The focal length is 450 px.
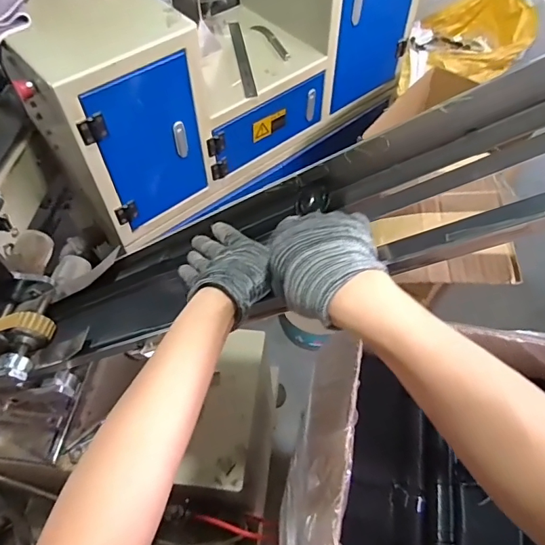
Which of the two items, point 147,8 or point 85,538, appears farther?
point 147,8

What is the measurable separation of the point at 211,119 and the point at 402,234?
0.717 m

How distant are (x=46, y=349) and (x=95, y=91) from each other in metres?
0.442

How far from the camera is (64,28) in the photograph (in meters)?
0.853

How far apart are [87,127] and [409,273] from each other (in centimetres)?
68.1

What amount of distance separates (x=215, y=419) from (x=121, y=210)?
498 millimetres

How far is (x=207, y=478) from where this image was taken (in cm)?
78.1

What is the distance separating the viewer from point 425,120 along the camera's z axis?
1.344ft

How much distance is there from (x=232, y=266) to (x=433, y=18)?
1655 mm

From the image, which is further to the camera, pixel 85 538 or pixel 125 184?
pixel 125 184

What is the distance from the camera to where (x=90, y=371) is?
90.2 centimetres

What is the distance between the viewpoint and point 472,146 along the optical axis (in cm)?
42.2

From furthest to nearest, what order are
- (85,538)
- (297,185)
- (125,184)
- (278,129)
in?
1. (278,129)
2. (125,184)
3. (297,185)
4. (85,538)

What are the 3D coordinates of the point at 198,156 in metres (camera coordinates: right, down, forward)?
(-0.173, -0.271, 1.059)

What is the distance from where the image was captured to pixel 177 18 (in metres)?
0.845

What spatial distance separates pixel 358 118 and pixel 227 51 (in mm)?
460

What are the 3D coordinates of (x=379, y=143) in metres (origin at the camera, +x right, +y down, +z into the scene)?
(0.104, -0.125, 0.438)

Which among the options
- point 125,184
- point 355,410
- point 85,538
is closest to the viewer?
point 85,538

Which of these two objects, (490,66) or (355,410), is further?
(490,66)

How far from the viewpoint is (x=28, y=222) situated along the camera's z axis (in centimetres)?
112.6

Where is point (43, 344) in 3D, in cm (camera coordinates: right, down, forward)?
(-34.2, 10.8, 67.9)

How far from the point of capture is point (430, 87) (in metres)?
1.330

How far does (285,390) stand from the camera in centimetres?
153.4
